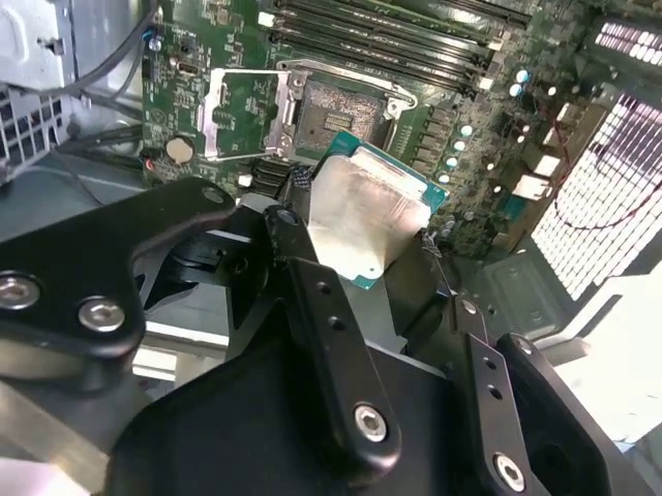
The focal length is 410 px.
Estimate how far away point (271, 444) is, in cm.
5.9
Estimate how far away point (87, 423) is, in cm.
5.5
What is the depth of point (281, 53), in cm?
27.8
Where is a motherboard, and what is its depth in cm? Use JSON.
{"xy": [453, 85], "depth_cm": 28.6}
